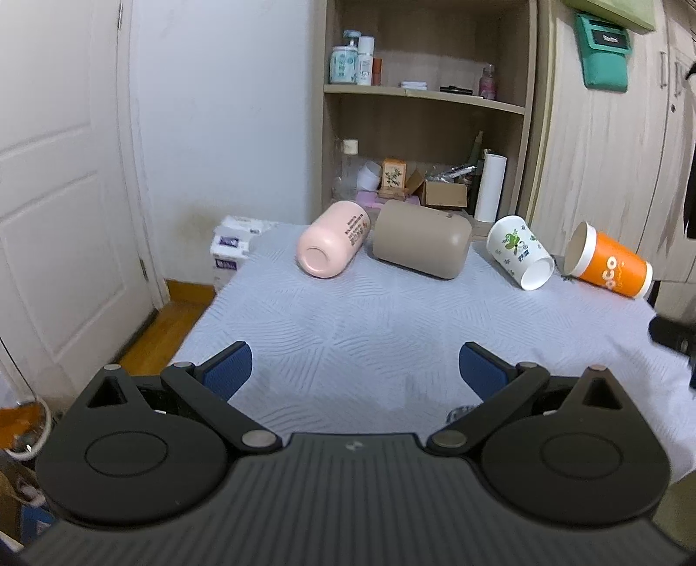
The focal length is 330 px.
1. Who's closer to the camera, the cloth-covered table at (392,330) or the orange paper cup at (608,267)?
The cloth-covered table
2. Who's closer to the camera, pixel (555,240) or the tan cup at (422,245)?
The tan cup at (422,245)
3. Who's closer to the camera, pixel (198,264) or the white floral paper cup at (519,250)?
The white floral paper cup at (519,250)
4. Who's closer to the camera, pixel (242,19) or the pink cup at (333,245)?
The pink cup at (333,245)
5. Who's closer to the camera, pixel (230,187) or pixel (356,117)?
Pixel (356,117)
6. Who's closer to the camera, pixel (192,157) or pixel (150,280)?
Pixel (192,157)
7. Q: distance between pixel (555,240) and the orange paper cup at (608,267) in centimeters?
About 36.2 centimeters
